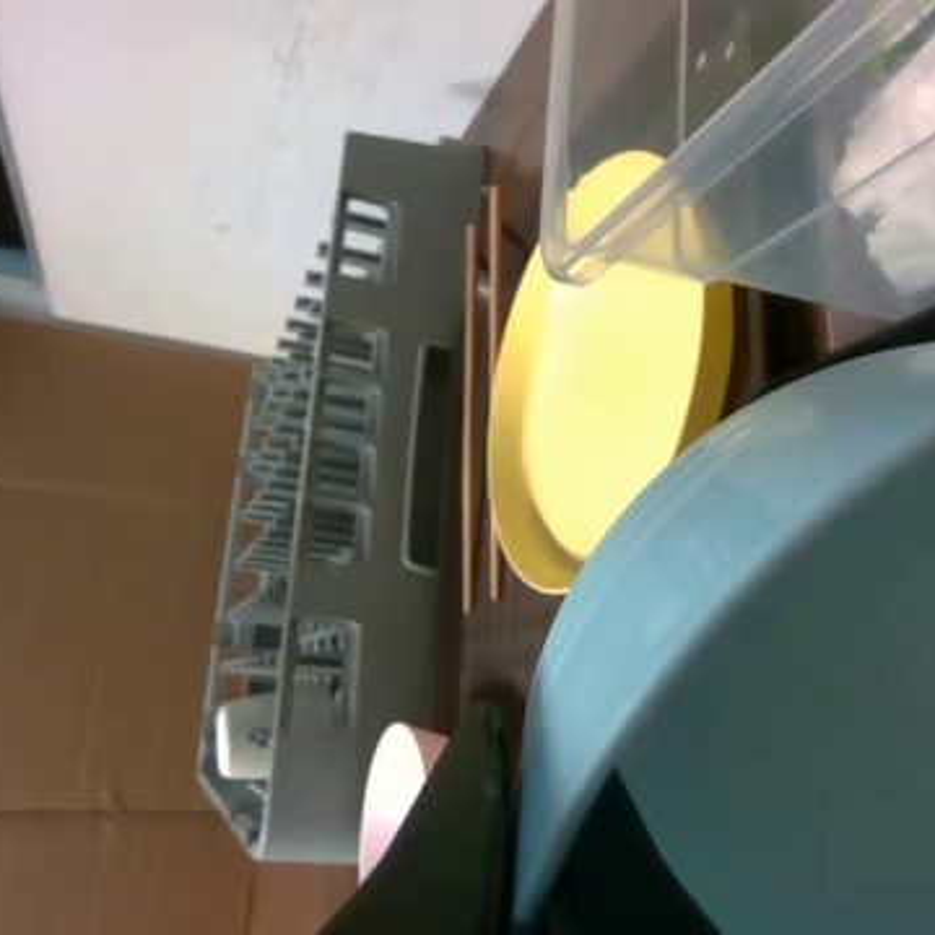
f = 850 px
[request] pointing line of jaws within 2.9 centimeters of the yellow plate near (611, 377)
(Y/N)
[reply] N
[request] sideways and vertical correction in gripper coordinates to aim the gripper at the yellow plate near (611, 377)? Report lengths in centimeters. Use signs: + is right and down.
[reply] (3.9, 4.4)
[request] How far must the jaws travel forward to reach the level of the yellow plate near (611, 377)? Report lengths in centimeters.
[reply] 26.9
